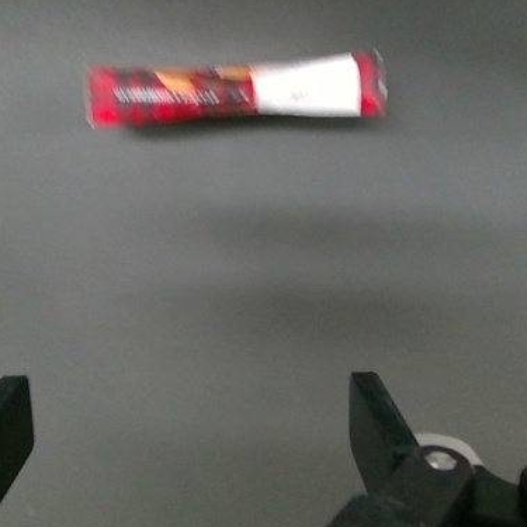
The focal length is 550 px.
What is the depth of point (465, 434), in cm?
53.1
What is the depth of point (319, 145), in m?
0.494
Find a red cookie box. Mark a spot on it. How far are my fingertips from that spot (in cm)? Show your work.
Where the fingertips would meet: at (185, 378), depth ≈ 16.3 cm
Red cookie box: at (236, 92), depth ≈ 38.6 cm
Ahead = object depth - fingertip depth = 38.6 - 16.3 = 22.3 cm
Right of the fingertips ≈ 2.0 cm
Down from the fingertips ≈ -13.2 cm
Total distance = √(ahead² + right² + down²) = √(22.3² + 2.0² + (-13.2)²) = 26.0 cm
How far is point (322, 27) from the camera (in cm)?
47.9
